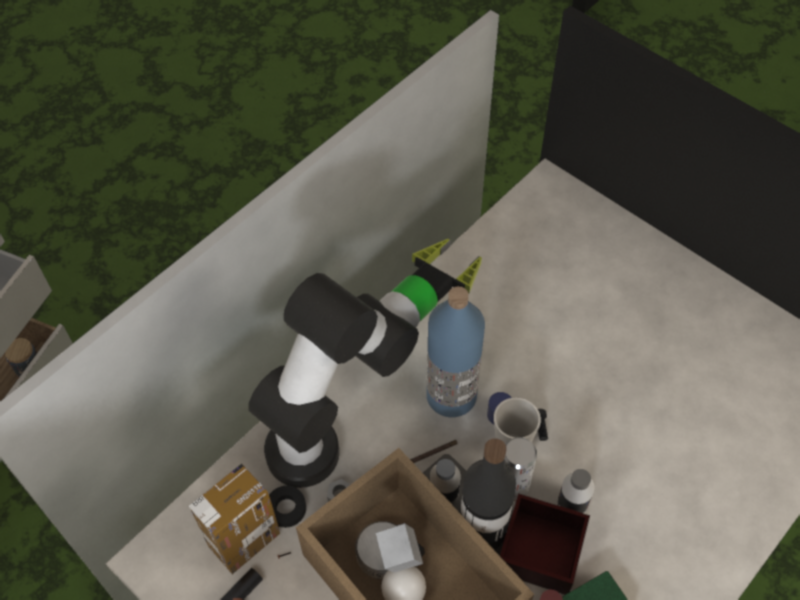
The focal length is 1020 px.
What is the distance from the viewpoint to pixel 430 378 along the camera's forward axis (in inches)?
65.74

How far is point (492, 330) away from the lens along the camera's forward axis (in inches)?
72.18

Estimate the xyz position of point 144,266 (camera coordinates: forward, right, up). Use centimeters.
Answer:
(295.9, -74.4, 9.8)

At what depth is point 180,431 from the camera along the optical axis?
1885 millimetres

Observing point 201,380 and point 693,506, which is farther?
point 201,380

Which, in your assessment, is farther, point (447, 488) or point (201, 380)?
point (201, 380)

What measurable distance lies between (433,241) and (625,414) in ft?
2.32

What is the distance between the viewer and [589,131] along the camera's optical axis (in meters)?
1.91

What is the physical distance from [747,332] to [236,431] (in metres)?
1.01

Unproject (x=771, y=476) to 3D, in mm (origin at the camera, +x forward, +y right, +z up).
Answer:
(1672, 611, -290)

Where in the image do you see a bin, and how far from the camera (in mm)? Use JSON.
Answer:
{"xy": [544, 543], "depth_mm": 1609}

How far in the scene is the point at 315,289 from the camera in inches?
57.41

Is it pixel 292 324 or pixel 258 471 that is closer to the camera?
pixel 292 324

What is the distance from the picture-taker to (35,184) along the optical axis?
10.285 feet

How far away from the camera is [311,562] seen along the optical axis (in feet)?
5.18

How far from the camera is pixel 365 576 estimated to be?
5.195 feet

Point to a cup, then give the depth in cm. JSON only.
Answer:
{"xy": [516, 419], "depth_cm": 167.8}

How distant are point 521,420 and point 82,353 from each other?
2.305ft

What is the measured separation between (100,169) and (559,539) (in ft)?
6.91
